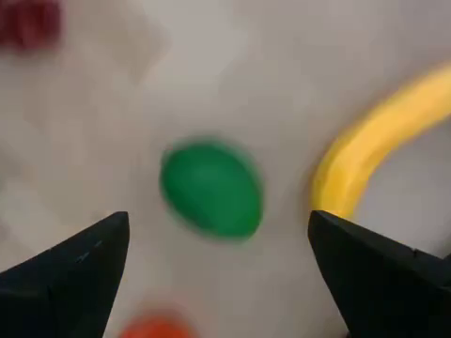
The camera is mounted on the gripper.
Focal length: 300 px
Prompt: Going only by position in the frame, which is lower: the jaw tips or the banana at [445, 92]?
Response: The jaw tips

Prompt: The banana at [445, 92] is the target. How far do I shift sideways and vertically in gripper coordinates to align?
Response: 6.2 inches to the right, then 1.4 inches up

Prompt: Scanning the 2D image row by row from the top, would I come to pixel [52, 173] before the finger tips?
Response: Yes

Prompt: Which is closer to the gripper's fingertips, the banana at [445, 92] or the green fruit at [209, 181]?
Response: The green fruit

